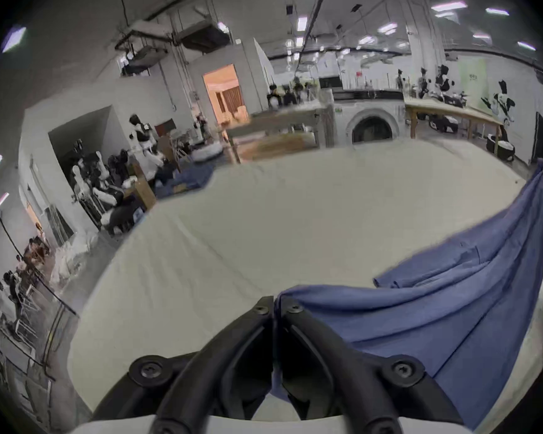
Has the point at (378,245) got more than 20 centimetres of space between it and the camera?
Yep

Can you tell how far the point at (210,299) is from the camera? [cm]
31.4 centimetres

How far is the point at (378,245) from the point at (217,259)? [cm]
35.7 centimetres

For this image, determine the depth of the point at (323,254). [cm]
34.1 centimetres

